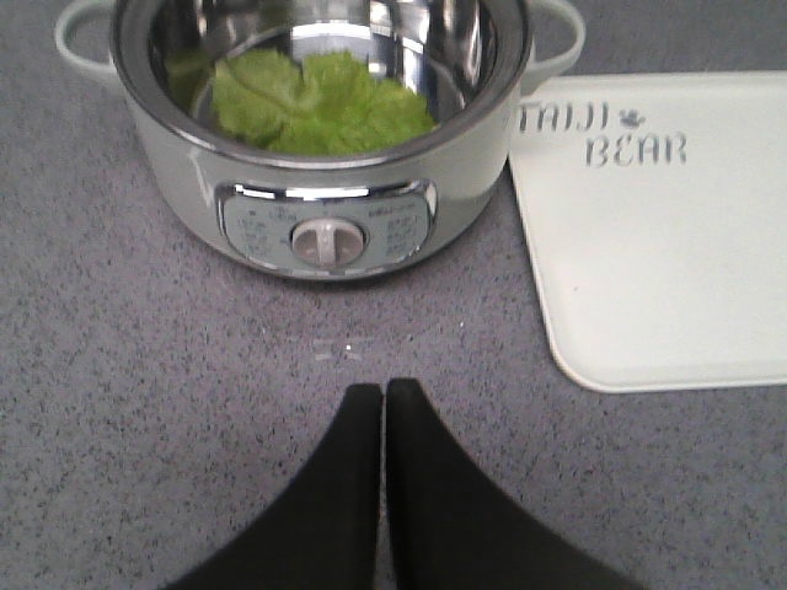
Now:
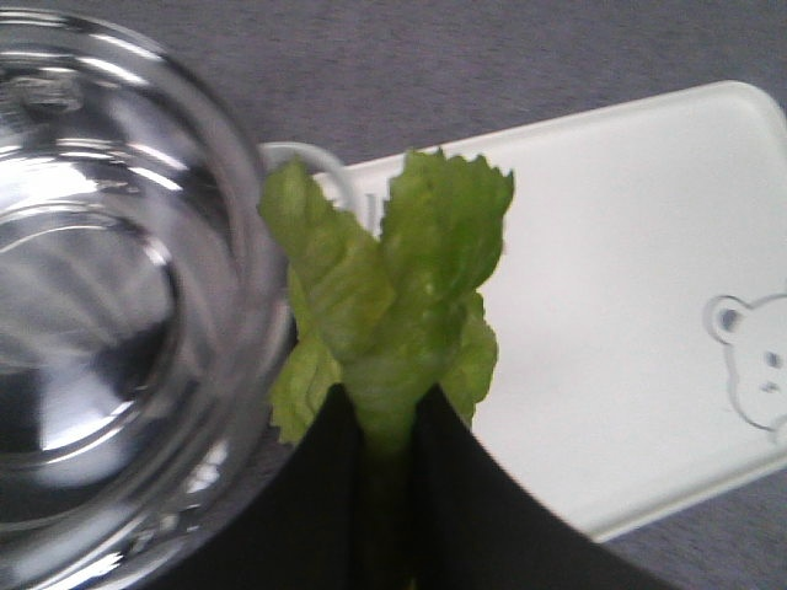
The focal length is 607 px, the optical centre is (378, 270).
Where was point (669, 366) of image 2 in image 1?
out of view
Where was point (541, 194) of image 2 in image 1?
[735, 129]
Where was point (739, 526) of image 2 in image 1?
out of view
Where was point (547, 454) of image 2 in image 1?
[717, 318]
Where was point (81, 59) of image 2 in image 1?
out of view
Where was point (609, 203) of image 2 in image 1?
out of view
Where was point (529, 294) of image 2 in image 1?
[714, 198]
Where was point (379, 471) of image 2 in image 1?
moved
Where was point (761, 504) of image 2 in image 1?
out of view
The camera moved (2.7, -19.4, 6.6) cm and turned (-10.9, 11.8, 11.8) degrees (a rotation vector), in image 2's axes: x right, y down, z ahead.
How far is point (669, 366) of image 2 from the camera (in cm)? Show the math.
In image 1: out of view, so can't triangulate
Estimated depth ≈ 39.2 cm
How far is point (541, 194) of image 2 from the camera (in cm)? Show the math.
In image 1: (735, 129)
Lens distortion: small
With the camera's turn undone = (735, 129) rotated by (10.9, -11.8, -11.8) degrees = (556, -39)
Parallax in y = -39 - 194 = -233 px
Pixels from centre = -39 - 270 = -309 px
Depth = (focal length * move down - pixels from centre * move ahead) / parallax = (607 * (-19.4) - (-309) * 6.6) / (-233) = (-11775.8 - (-2039.4)) / (-233) = -9736.4 / (-233) = 41.8 cm
